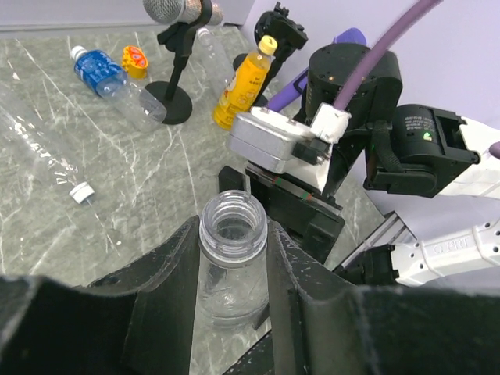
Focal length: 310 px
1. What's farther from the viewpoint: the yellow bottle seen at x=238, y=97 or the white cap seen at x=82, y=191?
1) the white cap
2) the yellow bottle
2
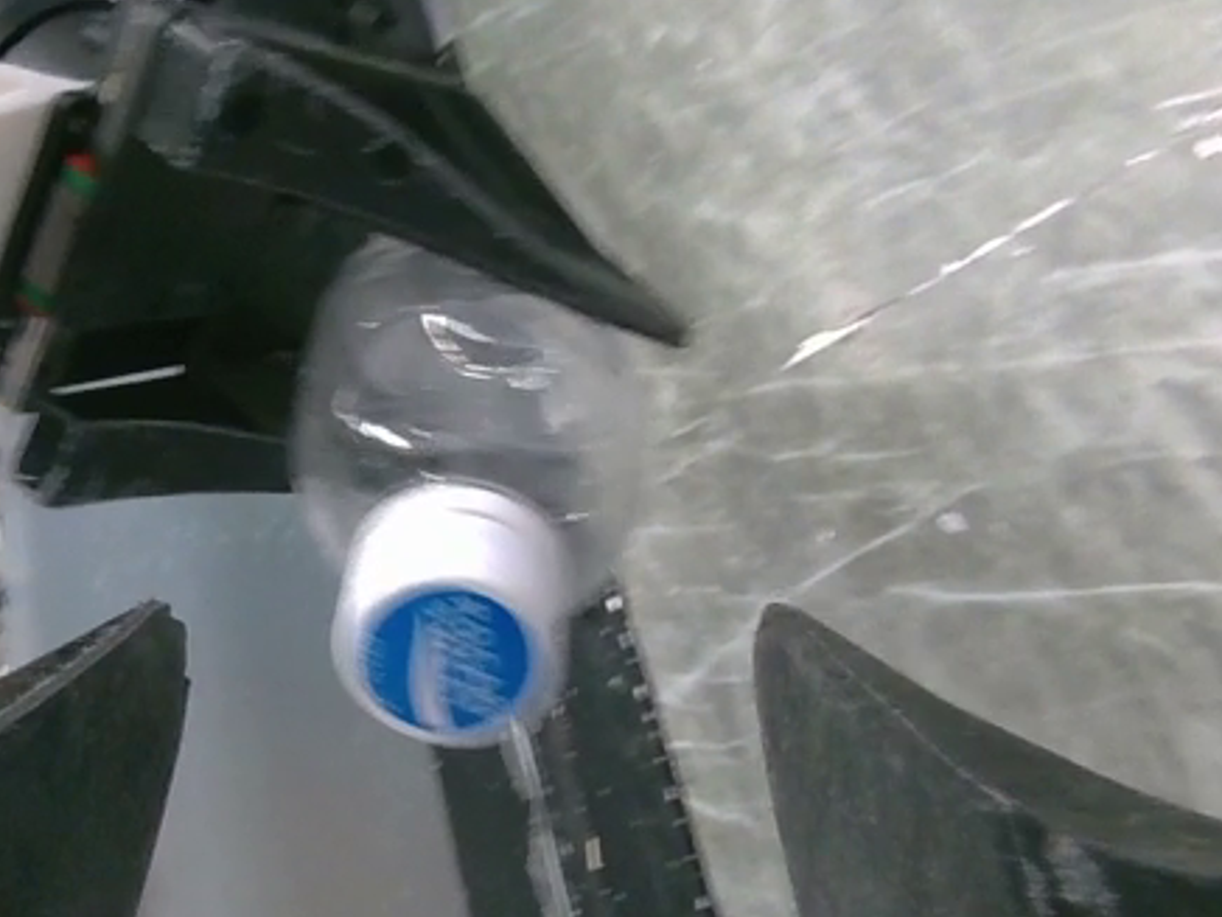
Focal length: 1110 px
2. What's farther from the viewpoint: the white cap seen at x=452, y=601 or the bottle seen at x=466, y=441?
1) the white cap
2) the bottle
2
